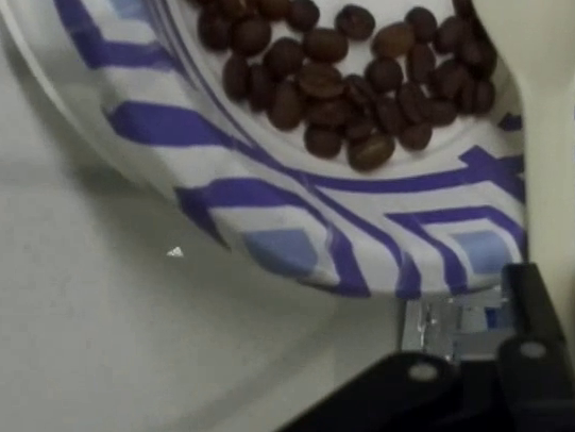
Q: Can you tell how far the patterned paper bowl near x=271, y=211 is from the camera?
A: 16.3cm.
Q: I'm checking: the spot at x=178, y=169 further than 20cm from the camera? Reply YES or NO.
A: NO.
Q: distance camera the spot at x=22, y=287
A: 18.0cm.
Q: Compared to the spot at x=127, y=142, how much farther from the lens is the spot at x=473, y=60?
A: 3.6cm.
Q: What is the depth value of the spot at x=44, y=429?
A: 18.2cm.
